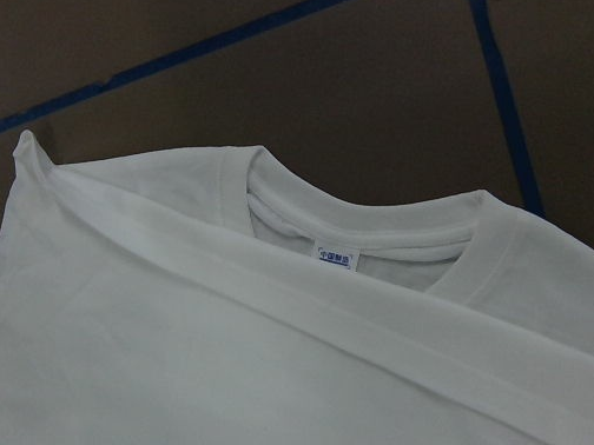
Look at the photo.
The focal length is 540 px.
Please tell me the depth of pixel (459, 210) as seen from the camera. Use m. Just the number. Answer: 0.330
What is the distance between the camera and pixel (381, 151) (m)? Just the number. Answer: 0.348
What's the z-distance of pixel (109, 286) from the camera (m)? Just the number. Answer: 0.389
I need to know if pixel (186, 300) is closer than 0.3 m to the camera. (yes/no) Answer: No.
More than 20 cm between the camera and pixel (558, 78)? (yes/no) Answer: Yes.
